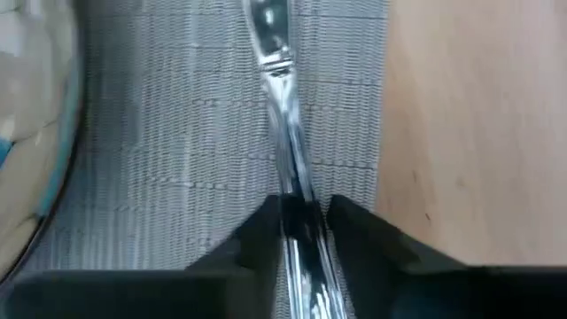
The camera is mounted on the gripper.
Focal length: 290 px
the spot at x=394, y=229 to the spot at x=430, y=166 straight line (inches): 1
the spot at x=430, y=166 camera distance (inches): 4
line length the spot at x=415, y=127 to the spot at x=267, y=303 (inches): 3
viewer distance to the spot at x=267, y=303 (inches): 3
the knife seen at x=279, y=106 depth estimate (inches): 4
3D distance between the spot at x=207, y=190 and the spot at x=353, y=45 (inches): 3
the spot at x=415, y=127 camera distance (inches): 4
